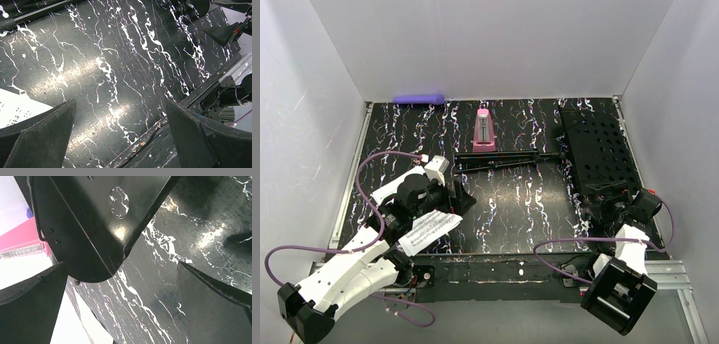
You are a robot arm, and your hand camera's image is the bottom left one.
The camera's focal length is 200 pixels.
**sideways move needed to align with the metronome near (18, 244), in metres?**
left 0.256 metres

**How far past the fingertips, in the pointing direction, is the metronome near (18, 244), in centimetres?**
about 22.1 centimetres

